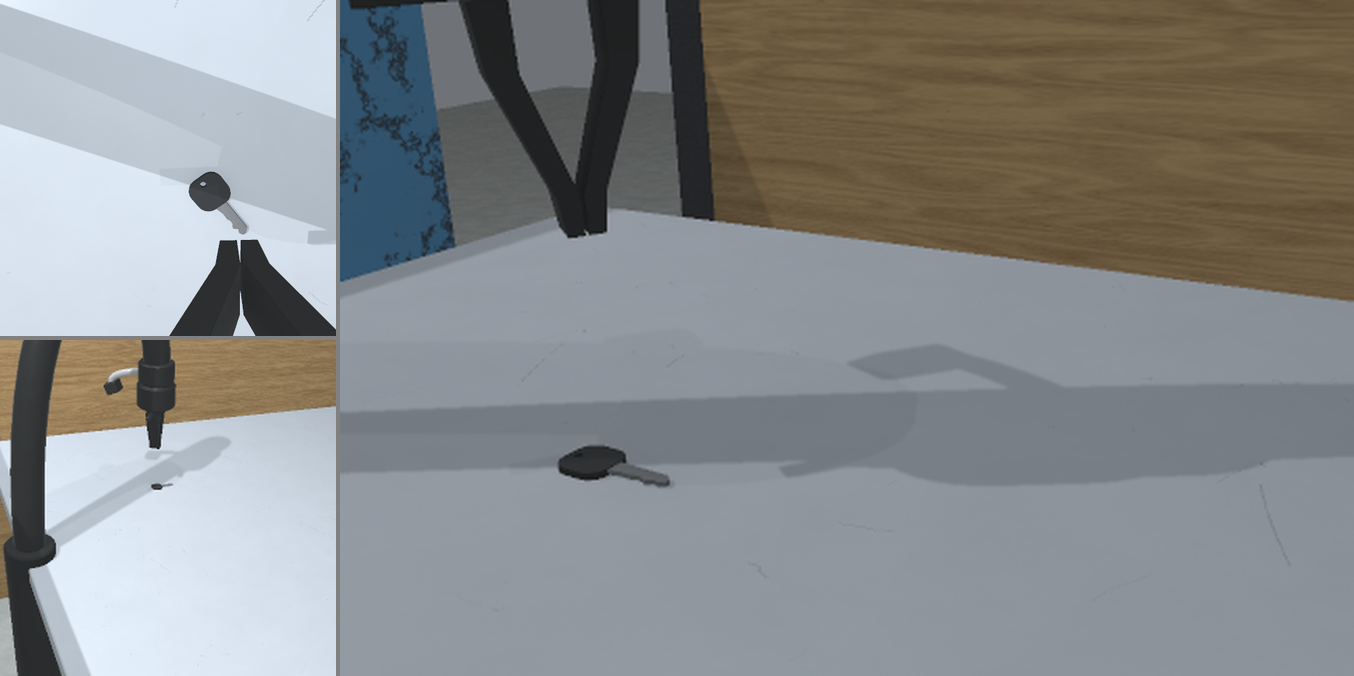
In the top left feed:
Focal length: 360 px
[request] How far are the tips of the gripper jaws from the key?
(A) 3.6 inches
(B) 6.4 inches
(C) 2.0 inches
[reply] (A) 3.6 inches
